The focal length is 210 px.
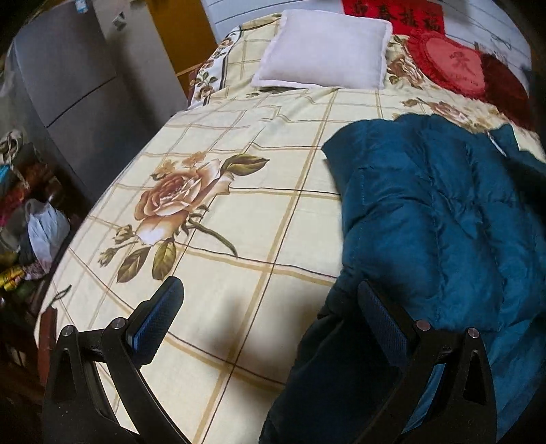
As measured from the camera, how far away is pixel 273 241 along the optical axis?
20.7 cm

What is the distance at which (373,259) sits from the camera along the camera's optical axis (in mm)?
117

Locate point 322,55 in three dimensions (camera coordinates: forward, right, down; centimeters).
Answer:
(44.3, 15.0, -47.7)

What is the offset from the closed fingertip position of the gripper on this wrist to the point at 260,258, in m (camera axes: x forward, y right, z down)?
(0.068, -0.009, -0.002)

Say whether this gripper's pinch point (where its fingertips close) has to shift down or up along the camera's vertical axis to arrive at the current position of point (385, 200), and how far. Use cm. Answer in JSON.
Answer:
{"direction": "up", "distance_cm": 5.1}

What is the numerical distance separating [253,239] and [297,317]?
93 millimetres

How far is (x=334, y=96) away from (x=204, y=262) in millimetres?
461

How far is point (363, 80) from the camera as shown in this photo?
44.3cm

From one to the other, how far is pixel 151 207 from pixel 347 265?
11.83 inches

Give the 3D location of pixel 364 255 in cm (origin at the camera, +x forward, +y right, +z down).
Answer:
(12.3, 6.0, 2.0)

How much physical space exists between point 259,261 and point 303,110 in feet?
1.095

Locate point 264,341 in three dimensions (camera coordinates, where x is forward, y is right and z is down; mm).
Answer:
(149, -4, 93)

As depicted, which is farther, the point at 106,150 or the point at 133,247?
the point at 106,150

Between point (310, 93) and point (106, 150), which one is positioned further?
point (106, 150)

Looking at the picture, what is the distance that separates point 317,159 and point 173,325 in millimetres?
265

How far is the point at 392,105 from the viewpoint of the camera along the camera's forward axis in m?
0.346

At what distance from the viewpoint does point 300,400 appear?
8.6 cm

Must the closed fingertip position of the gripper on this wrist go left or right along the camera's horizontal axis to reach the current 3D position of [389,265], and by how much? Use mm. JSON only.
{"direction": "right", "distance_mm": 71}

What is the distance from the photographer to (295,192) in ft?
0.797

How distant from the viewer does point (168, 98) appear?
3.588 feet

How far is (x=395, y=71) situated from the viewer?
517mm

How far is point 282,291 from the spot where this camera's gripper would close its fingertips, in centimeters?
4.9

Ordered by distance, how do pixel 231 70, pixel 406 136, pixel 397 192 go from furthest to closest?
pixel 231 70 → pixel 406 136 → pixel 397 192

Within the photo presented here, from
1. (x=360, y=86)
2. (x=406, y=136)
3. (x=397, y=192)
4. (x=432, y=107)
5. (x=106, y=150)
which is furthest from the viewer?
(x=106, y=150)

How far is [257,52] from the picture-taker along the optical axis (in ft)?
1.876

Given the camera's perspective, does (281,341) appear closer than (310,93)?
Yes

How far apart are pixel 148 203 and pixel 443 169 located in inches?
15.66
